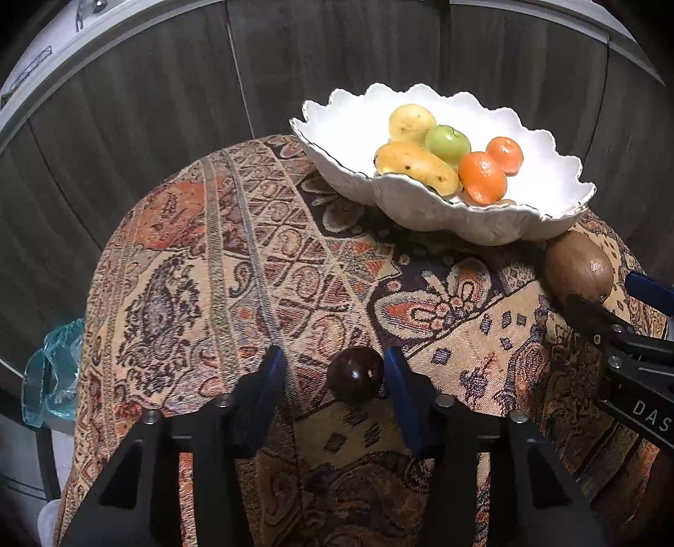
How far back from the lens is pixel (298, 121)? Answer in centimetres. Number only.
18.3
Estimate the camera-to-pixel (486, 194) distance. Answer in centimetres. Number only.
17.4
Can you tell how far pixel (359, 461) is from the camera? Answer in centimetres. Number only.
10.0
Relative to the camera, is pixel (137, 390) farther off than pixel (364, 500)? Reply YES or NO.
YES
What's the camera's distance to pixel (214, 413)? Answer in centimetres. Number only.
6.8
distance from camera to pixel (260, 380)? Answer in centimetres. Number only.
9.2
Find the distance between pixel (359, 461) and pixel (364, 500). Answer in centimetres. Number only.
2.1
